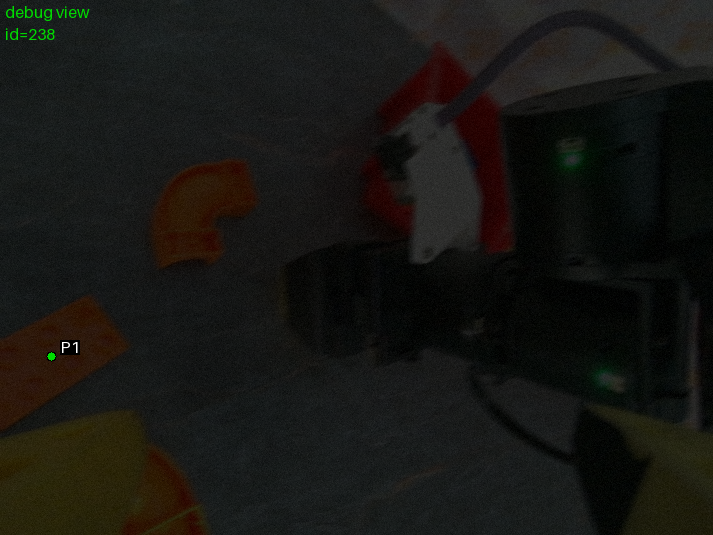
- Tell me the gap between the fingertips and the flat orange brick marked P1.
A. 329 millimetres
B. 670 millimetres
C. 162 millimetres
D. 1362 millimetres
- C
